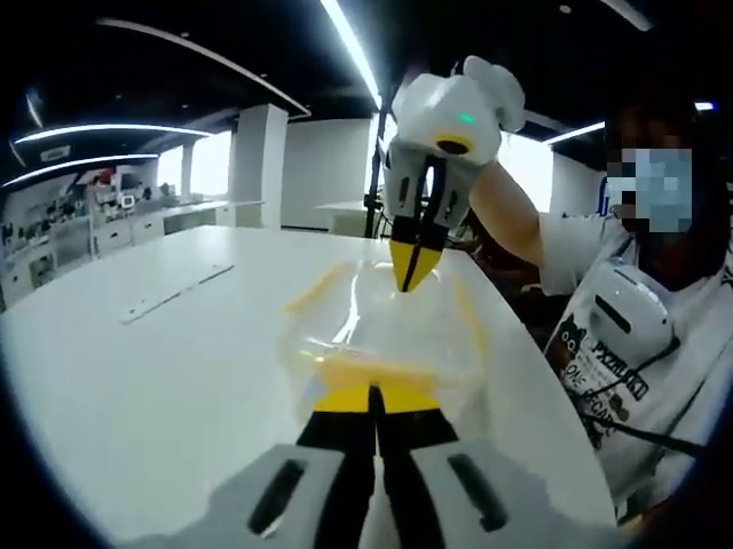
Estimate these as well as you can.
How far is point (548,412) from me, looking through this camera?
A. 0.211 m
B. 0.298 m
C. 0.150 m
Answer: C.
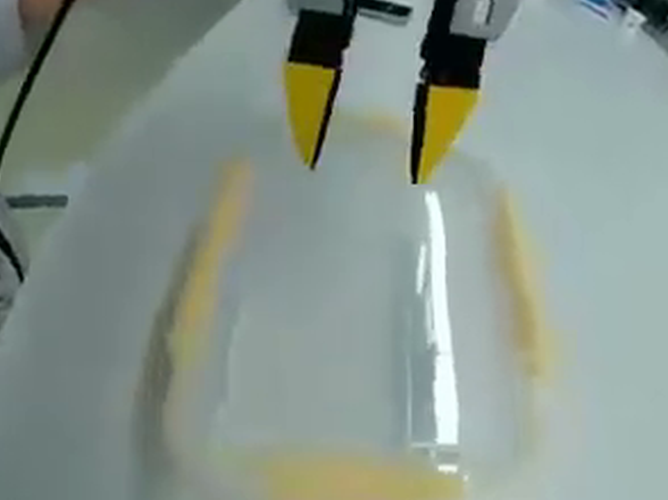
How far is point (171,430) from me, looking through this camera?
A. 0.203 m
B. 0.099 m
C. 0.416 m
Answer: A.
